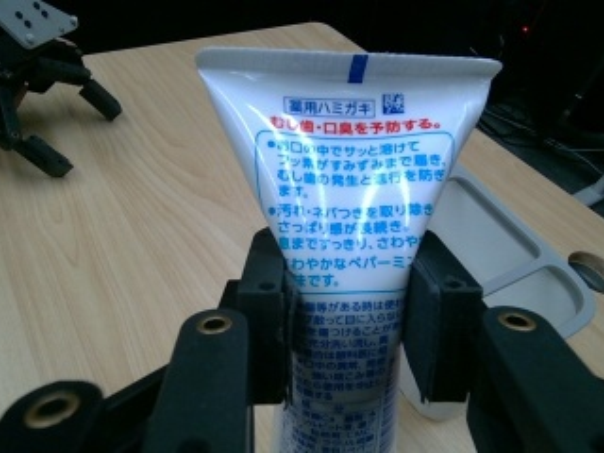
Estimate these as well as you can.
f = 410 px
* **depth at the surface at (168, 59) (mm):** 534
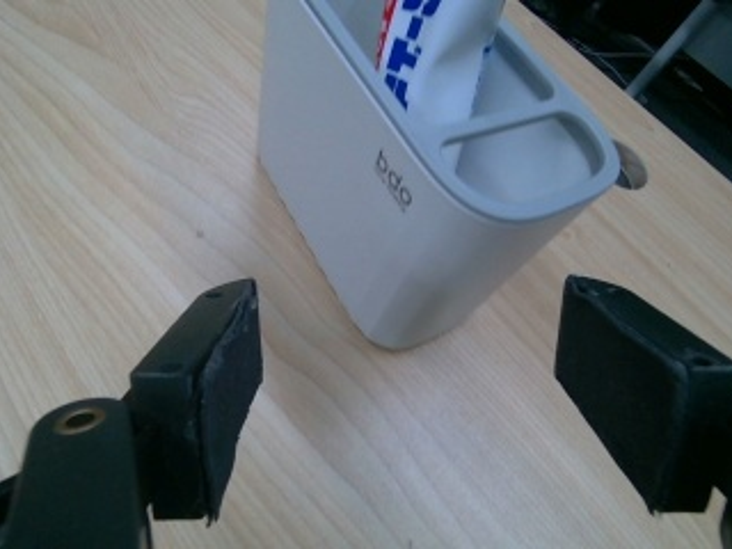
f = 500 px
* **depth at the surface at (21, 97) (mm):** 252
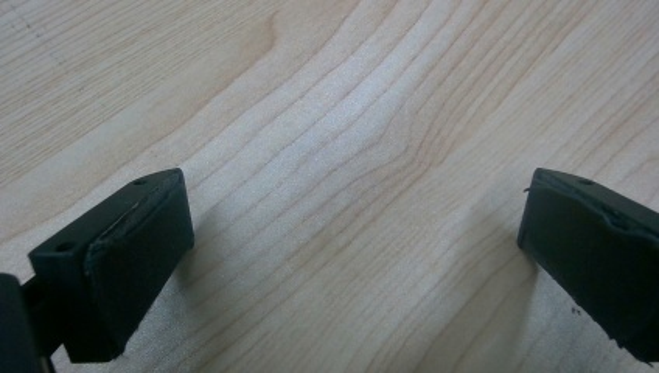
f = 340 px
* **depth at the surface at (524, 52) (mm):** 123
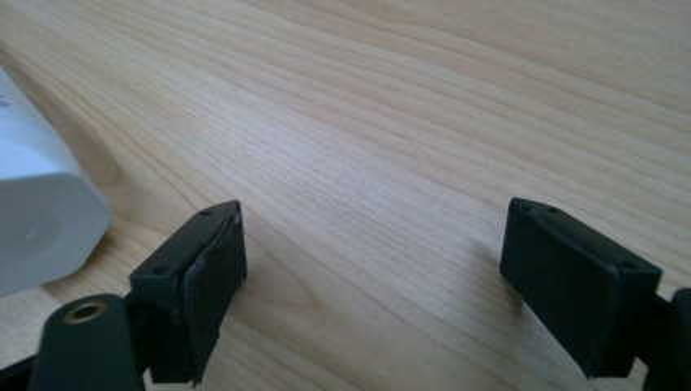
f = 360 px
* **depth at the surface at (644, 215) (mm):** 112
